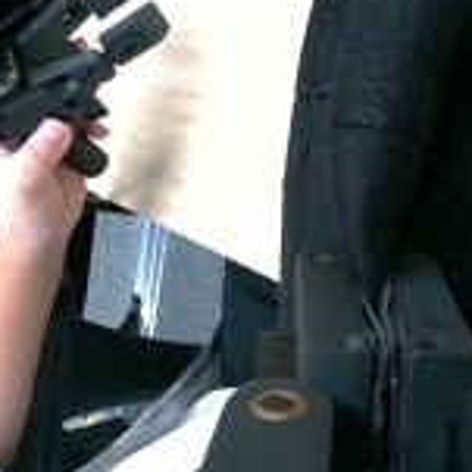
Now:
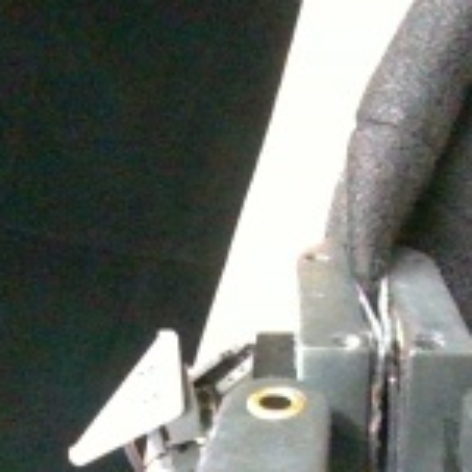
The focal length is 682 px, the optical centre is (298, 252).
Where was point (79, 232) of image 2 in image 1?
out of view
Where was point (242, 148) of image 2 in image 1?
out of view
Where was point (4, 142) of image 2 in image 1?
out of view
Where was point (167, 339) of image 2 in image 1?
out of view
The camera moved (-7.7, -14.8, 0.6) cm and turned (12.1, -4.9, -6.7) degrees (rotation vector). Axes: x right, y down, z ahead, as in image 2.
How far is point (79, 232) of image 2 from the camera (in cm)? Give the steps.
In image 1: out of view, so can't triangulate
Depth by eye ≈ 130.5 cm
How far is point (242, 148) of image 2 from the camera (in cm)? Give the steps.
In image 1: out of view, so can't triangulate
Depth by eye ≈ 146.0 cm
